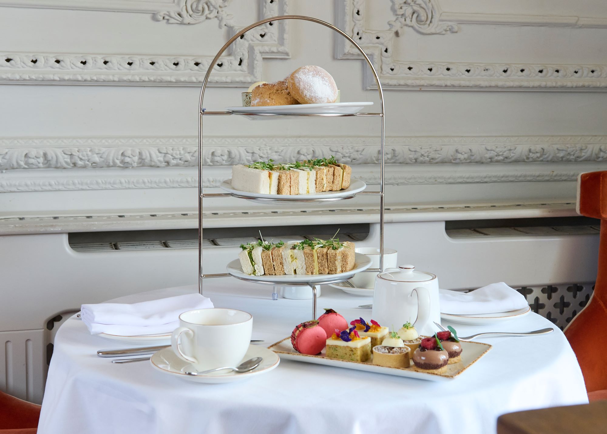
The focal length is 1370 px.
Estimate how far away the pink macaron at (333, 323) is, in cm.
184.0
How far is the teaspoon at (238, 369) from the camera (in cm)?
172.5
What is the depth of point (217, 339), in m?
1.704
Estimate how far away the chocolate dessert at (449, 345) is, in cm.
176.0
